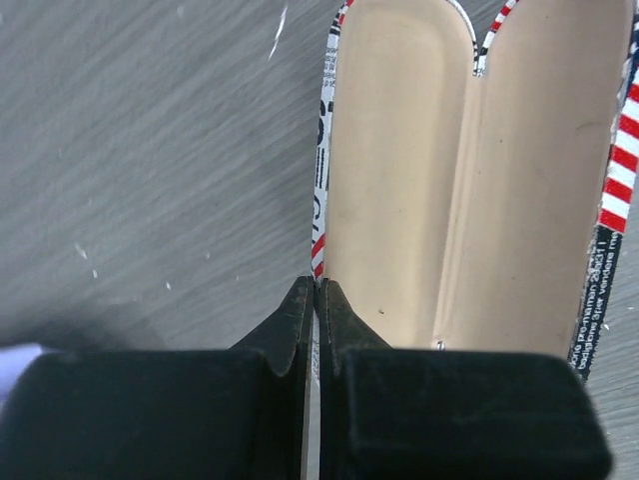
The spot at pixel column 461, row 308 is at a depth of 16.6 centimetres.
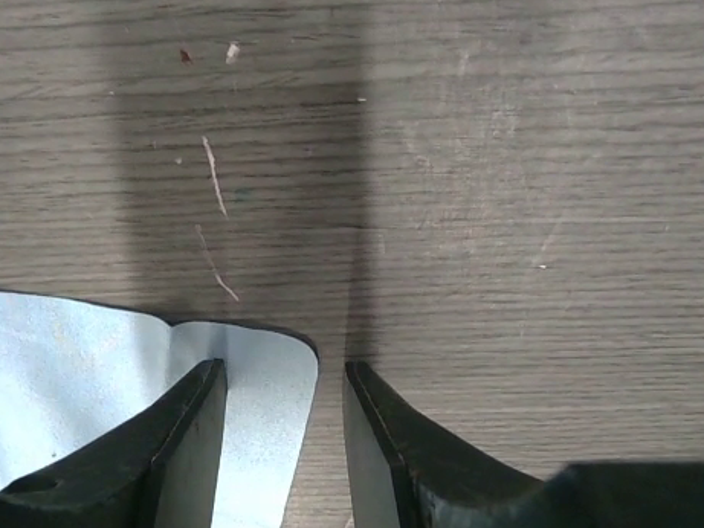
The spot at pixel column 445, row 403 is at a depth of 15.7 centimetres.
